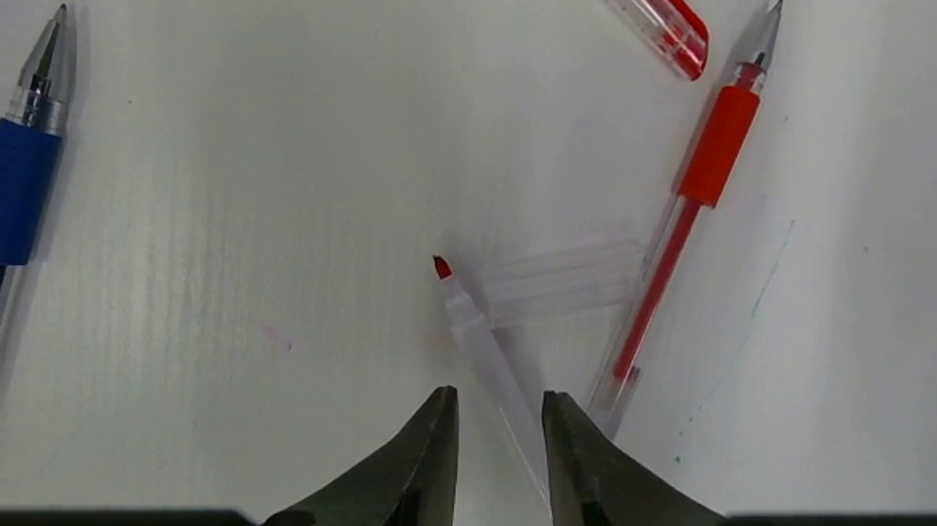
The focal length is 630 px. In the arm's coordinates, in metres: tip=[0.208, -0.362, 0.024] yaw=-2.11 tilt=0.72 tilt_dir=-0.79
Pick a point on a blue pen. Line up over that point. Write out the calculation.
Blue pen: at (34, 125)
Spot straight below the gripper: (494, 393)
Offset right in the image ≈ -0.099 m
Offset up in the image ≈ 0.063 m
Image right, in the arm's axes = (cos(yaw), sin(yaw)) = (cos(-2.11), sin(-2.11)) = (-0.513, -0.858)
Image up, in the arm's axes = (-sin(yaw), cos(yaw)) = (0.858, -0.513)
Move = offset right × image right + offset up × image up = -0.099 × (-0.513, -0.858) + 0.063 × (0.858, -0.513) = (0.105, 0.053) m
Target = tip + move = (0.208, -0.362) + (0.105, 0.053) = (0.313, -0.309) m
Length of the move = √(0.105² + 0.053²) = 0.118 m
Lined up to begin with (within 0.02 m)? 0.118 ≥ 0.02, so no
